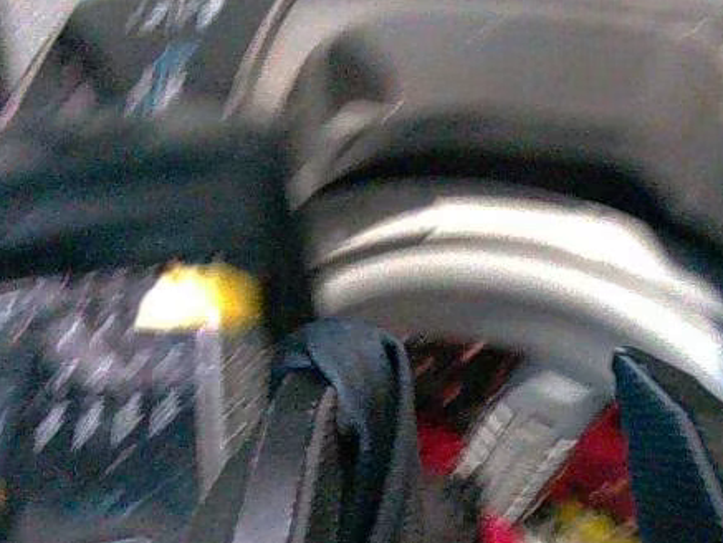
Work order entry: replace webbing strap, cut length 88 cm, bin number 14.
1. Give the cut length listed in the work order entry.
The cut length listed is 88 cm.
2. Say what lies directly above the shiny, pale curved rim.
A grey surface with a dark shadowed band along its lower edge is above the rim.
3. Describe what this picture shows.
It is a very blurry close-up of dark fabric or straps, a shiny pale curved rim below a grey surface, a bright yellow patch, and some red areas near the bottom.
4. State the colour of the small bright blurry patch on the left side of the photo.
The small bright patch is yellow, with a whitish part.
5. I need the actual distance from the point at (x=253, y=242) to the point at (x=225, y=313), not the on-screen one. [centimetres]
3.1
